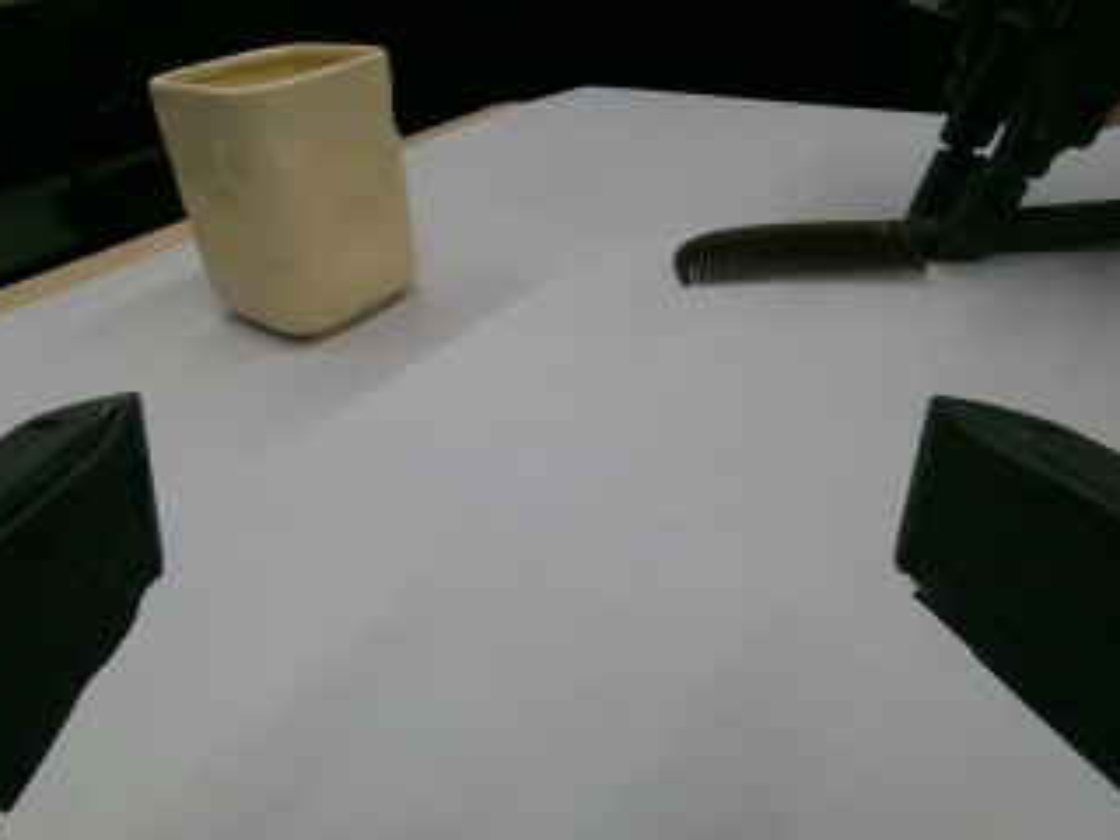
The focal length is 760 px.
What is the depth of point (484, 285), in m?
0.381
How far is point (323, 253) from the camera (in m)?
0.325
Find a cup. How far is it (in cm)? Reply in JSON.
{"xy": [292, 194], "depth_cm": 30.5}
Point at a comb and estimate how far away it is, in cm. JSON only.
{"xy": [799, 257], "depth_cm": 36.6}
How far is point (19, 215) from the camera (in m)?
1.543
